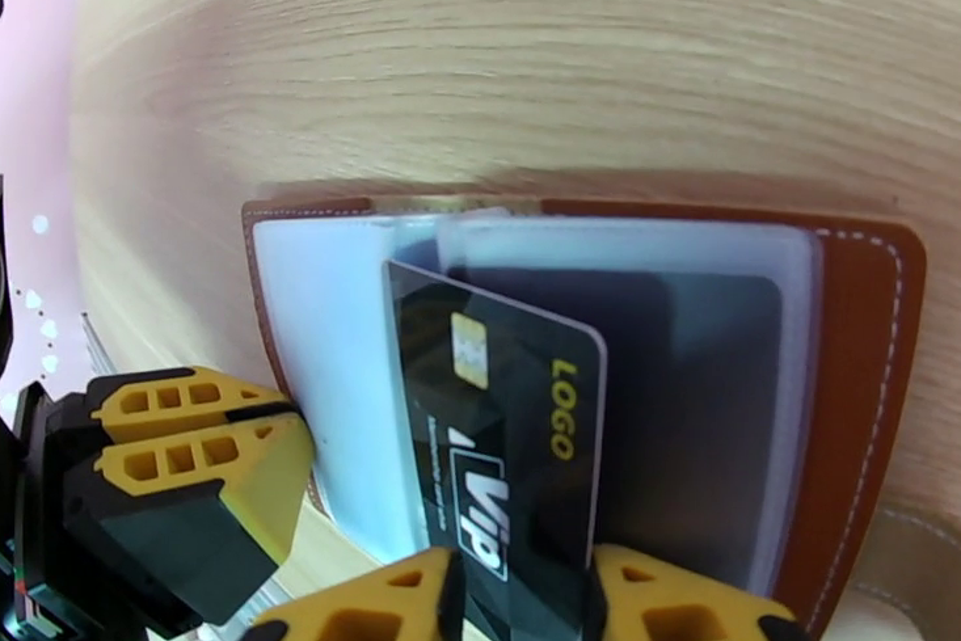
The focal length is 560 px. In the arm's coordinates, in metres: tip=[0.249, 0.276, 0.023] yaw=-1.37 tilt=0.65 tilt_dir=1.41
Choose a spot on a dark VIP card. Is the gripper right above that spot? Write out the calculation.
Dark VIP card: pixel (502, 374)
Spot straight below the gripper: (532, 563)
Error right in the picture ~ -0.006 m
Error up in the picture ~ 0.037 m
Picture right, in the arm's axes = (cos(yaw), sin(yaw)) = (cos(-1.37), sin(-1.37)) = (0.199, -0.980)
Picture up, in the arm's axes = (-sin(yaw), cos(yaw)) = (0.980, 0.199)
Move = error right * picture right + error up * picture up = -0.006 * (0.199, -0.980) + 0.037 * (0.980, 0.199) = (0.035, 0.013) m
New position = tip + move = (0.249, 0.276) + (0.035, 0.013) = (0.284, 0.289) m
Distance to move = sqrt(0.035**2 + 0.013**2) = 0.037 m
Lined up (within 0.02 m)? 0.037 >= 0.02, so no
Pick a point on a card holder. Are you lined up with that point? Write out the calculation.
Card holder: pixel (308, 247)
Spot straight below the gripper: (532, 563)
Error right in the picture ~ -0.072 m
Error up in the picture ~ 0.049 m
Picture right, in the arm's axes = (cos(yaw), sin(yaw)) = (cos(-1.37), sin(-1.37)) = (0.199, -0.980)
Picture up, in the arm's axes = (-sin(yaw), cos(yaw)) = (0.980, 0.199)
Move = error right * picture right + error up * picture up = -0.072 * (0.199, -0.980) + 0.049 * (0.980, 0.199) = (0.034, 0.080) m
New position = tip + move = (0.249, 0.276) + (0.034, 0.080) = (0.283, 0.356) m
Distance to move = sqrt(0.034**2 + 0.080**2) = 0.087 m
Lined up (within 0.02 m)? 0.087 >= 0.02, so no
